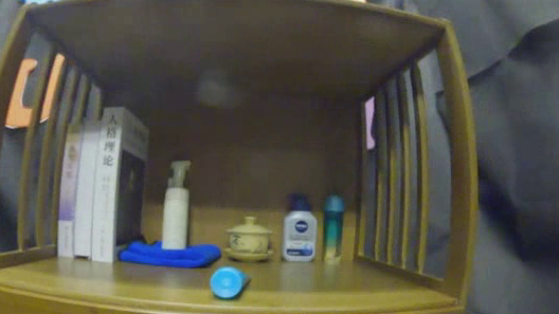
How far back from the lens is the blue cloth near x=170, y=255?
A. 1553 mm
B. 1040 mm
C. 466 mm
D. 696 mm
C. 466 mm
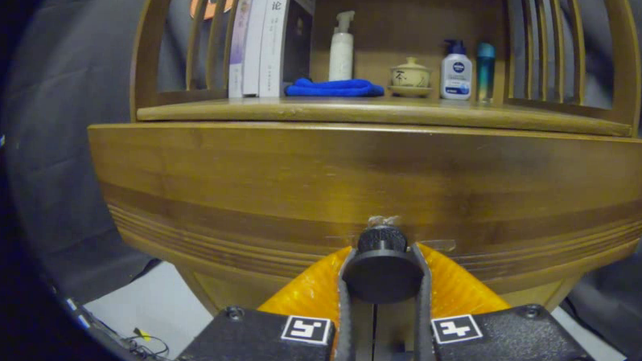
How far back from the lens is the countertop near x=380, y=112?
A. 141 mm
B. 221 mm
A. 141 mm
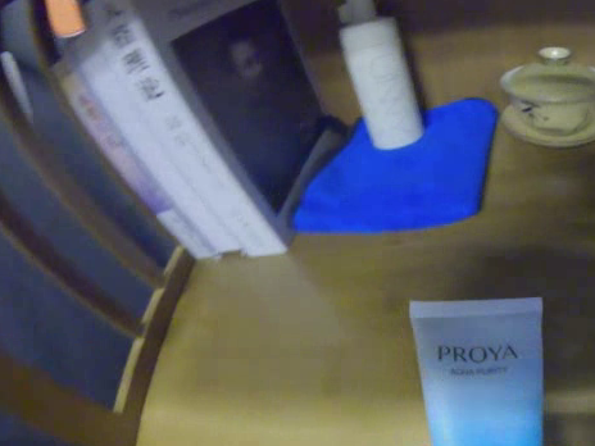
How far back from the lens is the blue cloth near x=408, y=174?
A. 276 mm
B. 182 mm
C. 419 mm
A. 276 mm
